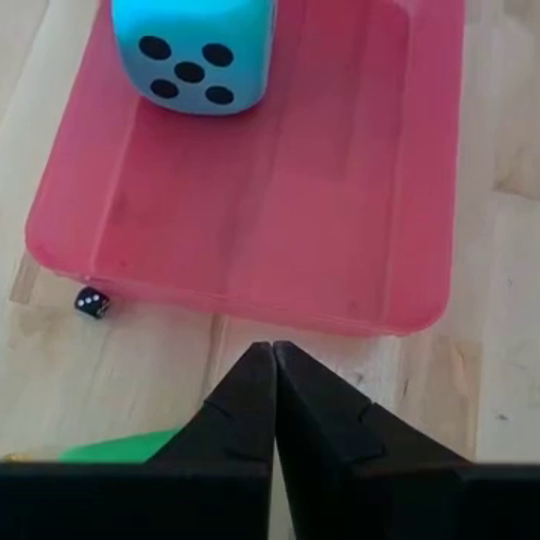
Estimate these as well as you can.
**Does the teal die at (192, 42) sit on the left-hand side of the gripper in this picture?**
yes

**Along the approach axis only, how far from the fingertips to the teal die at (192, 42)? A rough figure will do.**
Close to 17 cm.

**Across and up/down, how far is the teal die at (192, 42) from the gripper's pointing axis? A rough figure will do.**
Move the gripper 3 cm left and 8 cm up.

